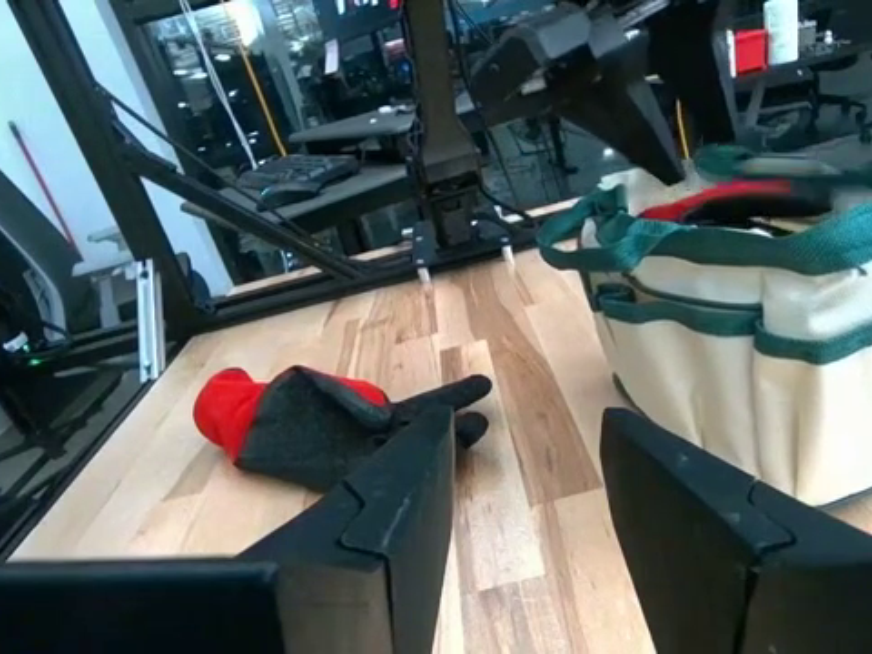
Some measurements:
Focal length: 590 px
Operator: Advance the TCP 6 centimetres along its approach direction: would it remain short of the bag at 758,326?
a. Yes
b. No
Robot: a. Yes
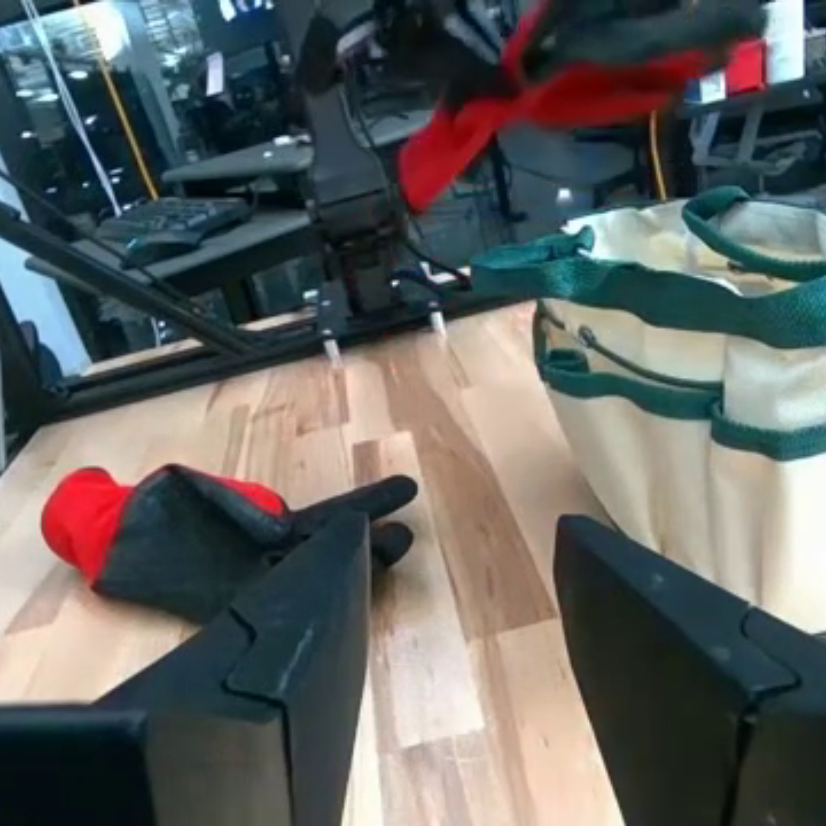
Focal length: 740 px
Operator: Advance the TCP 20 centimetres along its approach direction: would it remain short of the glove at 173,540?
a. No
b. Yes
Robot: b. Yes
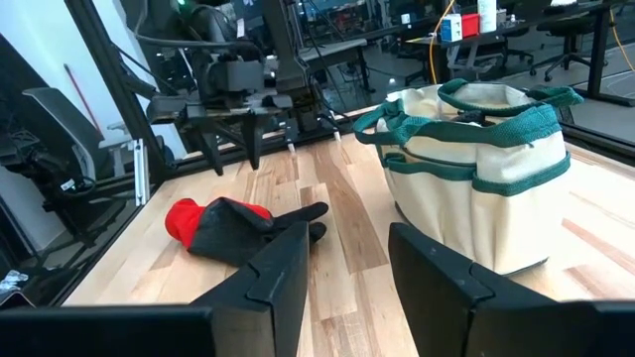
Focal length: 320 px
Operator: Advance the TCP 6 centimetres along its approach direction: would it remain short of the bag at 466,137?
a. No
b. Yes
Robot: b. Yes
